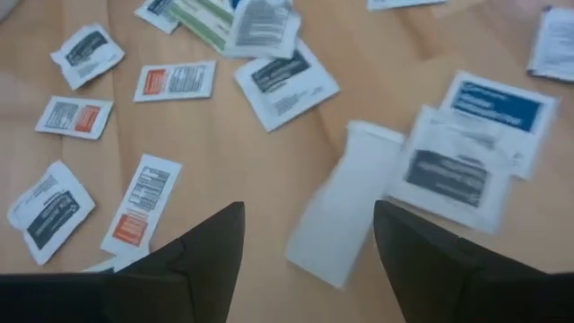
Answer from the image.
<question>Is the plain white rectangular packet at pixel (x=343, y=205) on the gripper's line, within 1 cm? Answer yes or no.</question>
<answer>no</answer>
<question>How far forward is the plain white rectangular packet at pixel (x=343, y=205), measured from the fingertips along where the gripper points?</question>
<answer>4.0 cm</answer>
